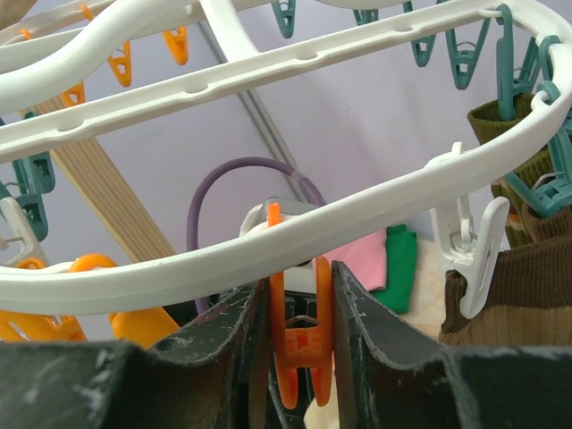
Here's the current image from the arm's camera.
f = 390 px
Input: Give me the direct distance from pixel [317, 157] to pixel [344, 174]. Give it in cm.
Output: 7.3cm
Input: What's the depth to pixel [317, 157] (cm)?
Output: 84.1cm
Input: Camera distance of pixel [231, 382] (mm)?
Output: 62mm
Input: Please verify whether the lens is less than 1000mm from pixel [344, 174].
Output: Yes
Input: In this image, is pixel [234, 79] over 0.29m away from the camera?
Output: No
